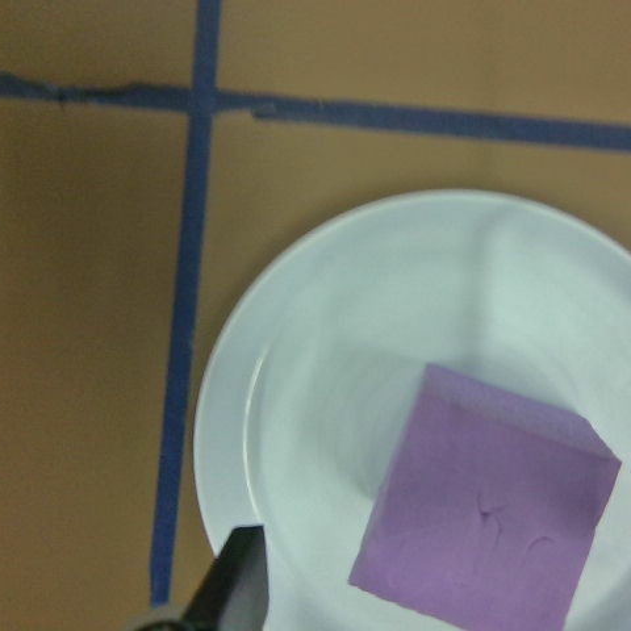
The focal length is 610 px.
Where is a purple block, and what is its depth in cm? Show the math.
Pixel: (494, 493)
Edge pixels: (388, 474), (590, 547)
Apparent span = √((590 - 388)² + (547 - 474)²) = 215 px
Actual span ≈ 6.0 cm
Distance = focal length × actual span / apparent span = 610 × 6.0 / 215 = 17.0 cm
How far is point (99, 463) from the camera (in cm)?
25.2
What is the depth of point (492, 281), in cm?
22.6
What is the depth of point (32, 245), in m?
0.250
